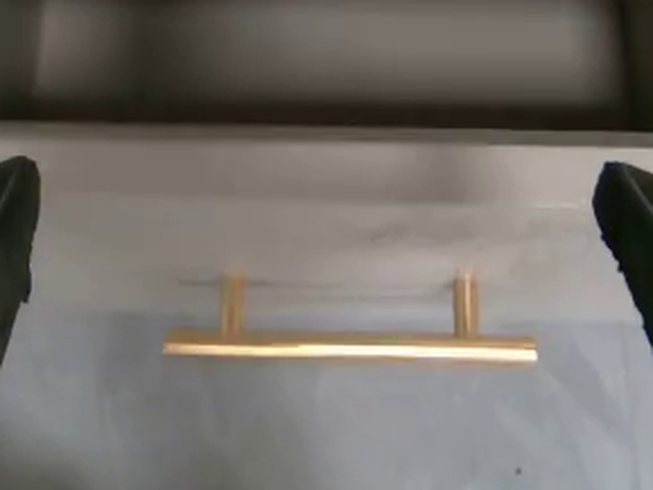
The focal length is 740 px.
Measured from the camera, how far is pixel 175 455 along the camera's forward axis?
25.90 inches

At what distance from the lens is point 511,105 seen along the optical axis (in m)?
0.399

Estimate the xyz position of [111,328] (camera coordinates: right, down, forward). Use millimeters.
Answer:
(-199, 77, 673)

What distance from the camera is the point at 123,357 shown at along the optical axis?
2.198 feet

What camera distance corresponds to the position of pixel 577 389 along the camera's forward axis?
2.214ft

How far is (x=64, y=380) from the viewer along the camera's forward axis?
667mm

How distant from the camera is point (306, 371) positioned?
0.672m

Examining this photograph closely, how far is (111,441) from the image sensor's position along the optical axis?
65.9 cm

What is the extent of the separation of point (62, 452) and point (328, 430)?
0.240 m

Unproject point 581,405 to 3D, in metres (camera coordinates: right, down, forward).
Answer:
(0.221, 0.139, 0.673)

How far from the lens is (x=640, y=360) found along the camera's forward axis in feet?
2.249

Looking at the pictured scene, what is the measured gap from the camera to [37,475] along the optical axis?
65.8 centimetres

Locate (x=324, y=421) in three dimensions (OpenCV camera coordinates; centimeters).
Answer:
(-0.4, 15.5, 66.4)

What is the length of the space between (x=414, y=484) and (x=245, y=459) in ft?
0.487
